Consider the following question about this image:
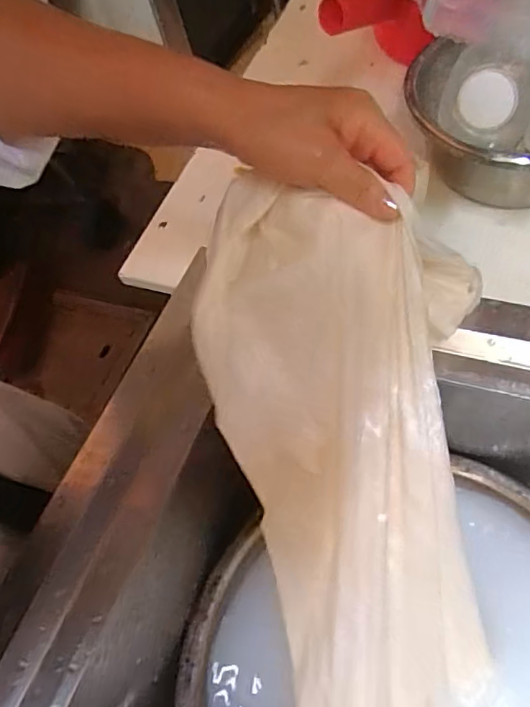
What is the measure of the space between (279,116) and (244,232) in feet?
0.237

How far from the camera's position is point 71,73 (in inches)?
11.01

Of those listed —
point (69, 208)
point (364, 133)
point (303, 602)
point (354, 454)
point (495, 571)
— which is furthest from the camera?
point (69, 208)

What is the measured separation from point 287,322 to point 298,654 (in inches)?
8.97

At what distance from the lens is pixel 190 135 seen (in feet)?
0.952

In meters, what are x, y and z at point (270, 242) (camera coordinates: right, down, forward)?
(0.005, -0.068, 0.320)

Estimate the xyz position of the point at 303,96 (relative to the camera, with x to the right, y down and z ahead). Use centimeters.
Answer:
(2.1, -13.5, 26.9)

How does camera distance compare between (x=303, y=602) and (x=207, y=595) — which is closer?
(x=303, y=602)

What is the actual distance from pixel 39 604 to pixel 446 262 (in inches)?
13.24

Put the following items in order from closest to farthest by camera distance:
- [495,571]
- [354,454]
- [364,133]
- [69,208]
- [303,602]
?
[364,133], [354,454], [303,602], [495,571], [69,208]

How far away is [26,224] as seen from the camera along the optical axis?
1.538 metres

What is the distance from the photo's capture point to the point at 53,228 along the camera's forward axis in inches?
60.70

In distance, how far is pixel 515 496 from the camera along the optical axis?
458 mm

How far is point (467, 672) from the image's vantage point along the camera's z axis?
0.406 metres

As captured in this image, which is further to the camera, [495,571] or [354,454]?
[495,571]

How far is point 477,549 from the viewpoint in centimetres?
45.3

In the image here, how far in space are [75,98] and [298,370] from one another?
19.5 cm

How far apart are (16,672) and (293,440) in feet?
0.633

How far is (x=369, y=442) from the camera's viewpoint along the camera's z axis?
332 mm

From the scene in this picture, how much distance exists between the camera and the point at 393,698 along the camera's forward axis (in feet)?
1.281

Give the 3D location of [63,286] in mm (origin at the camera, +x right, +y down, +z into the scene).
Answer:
(-541, -196, 1553)

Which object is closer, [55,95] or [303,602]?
[55,95]

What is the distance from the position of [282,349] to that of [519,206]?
12.33 inches
